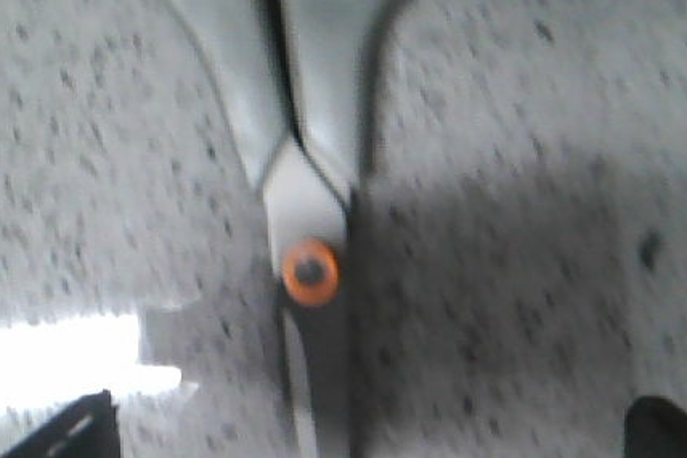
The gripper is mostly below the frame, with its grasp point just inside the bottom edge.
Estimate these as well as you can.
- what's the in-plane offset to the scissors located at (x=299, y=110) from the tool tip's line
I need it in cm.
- 1.6cm to the left, then 4.1cm up.
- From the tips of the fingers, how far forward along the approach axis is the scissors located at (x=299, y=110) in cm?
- 5.1cm.
